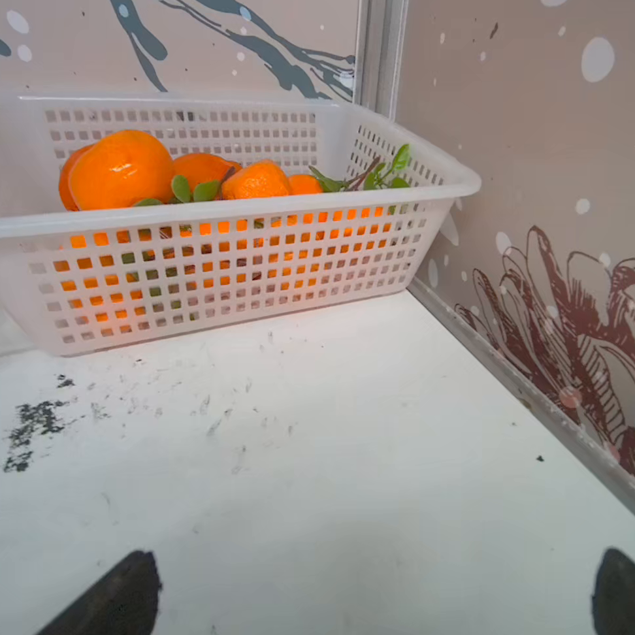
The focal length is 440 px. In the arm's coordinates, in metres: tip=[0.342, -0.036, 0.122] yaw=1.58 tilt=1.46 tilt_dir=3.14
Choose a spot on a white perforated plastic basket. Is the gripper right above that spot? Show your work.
White perforated plastic basket: at (100, 279)
Going straight down, the gripper lands: below the image
Offset right in the image: about -0.153 m
Offset up in the image: about 0.167 m
Image right, in the arm's axes = (cos(yaw), sin(yaw)) = (cos(1.58), sin(1.58)) = (-0.009, 1.000)
Image up, in the arm's axes = (-sin(yaw), cos(yaw)) = (-1.000, -0.009)
Move = offset right * image right + offset up * image up = -0.153 * (-0.009, 1.000) + 0.167 * (-1.000, -0.009) = (-0.166, -0.155) m
Target = tip + move = (0.342, -0.036) + (-0.166, -0.155) = (0.176, -0.191) m
Length of the move = sqrt((-0.166)^2 + (-0.155)^2) = 0.227 m
Lined up (within 0.02 m)? 0.227 >= 0.02, so no
